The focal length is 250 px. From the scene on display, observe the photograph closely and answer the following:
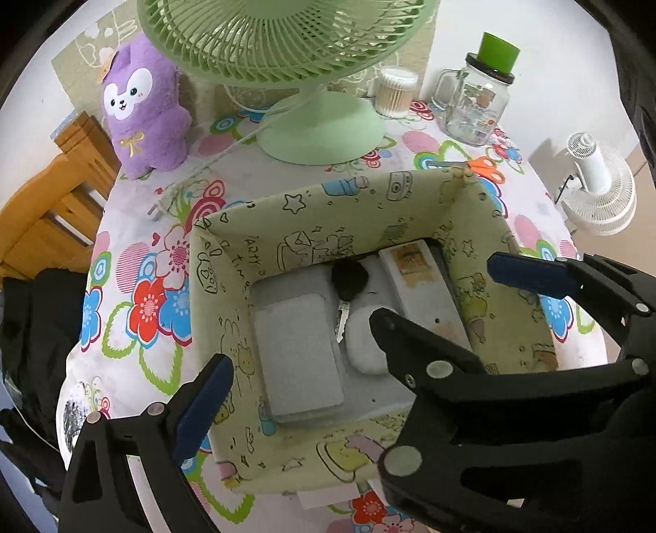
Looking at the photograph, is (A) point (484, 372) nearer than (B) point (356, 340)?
Yes

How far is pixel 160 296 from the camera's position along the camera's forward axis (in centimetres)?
21.7

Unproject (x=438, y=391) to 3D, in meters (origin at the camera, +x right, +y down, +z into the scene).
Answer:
(0.027, 0.026, 0.055)

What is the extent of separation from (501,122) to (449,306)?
54.0 centimetres

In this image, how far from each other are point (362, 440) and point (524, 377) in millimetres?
100

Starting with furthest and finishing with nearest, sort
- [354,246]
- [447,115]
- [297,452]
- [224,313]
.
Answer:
[447,115] > [354,246] > [224,313] > [297,452]

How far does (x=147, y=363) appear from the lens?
0.631 feet

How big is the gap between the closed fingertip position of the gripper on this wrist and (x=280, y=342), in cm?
4.9

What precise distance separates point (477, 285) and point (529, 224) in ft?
0.637

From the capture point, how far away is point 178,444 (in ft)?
0.191

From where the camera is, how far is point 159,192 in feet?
0.870

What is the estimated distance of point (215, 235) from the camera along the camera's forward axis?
141 millimetres

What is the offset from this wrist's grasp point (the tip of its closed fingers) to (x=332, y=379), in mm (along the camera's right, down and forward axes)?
(1, 26, 26)

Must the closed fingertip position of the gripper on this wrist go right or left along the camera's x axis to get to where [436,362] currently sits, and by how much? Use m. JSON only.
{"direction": "right", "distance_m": 0.030}

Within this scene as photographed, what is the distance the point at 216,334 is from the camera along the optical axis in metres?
0.121

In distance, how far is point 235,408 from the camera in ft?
0.376

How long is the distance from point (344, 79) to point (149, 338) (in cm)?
45.0

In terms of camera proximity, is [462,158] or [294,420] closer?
[294,420]

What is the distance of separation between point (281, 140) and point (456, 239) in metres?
0.234

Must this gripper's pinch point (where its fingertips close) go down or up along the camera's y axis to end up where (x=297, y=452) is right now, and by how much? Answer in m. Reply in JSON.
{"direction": "down", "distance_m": 0.058}

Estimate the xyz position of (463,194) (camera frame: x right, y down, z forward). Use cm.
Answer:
(9.6, -6.6, 15.5)

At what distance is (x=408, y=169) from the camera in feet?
0.894

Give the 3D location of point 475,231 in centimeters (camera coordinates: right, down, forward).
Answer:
(10.5, -4.0, 15.7)

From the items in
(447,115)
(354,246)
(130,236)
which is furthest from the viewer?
(447,115)

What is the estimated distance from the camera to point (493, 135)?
320 millimetres

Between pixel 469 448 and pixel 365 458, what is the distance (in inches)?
2.95
